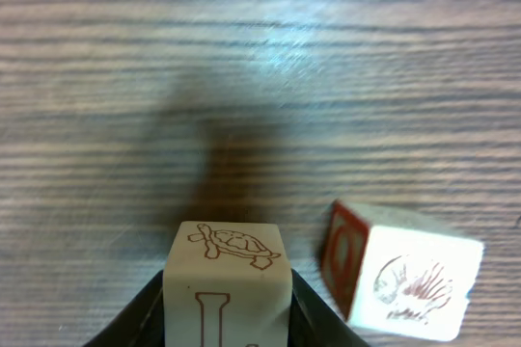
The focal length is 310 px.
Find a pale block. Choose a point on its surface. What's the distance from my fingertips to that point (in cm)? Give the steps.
Where the fingertips would meet: pixel (225, 286), depth ≈ 9.5 cm
Pale block: pixel (227, 280), depth ≈ 7.5 cm
Forward = object depth - fingertip depth = 7.5 - 9.5 = -2.0 cm
Right of the fingertips ≈ 0.1 cm
Down from the fingertips ≈ -0.9 cm
Straight-line distance = sqrt(forward^2 + right^2 + down^2) = sqrt((-2.0)^2 + 0.1^2 + (-0.9)^2) = 2.2 cm
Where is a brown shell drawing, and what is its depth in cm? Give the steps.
Location: (414, 288)
Opposite edges: (375, 283), (451, 295)
Size in the image = sqrt((451 - 375)^2 + (295 - 283)^2) = 77 px
Actual size ≈ 2.1 cm
Distance = focal length * actual size / size in the image = 310 * 2.1 / 77 = 8.5 cm
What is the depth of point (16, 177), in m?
0.11
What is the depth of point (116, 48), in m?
0.10
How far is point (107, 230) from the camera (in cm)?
11.4
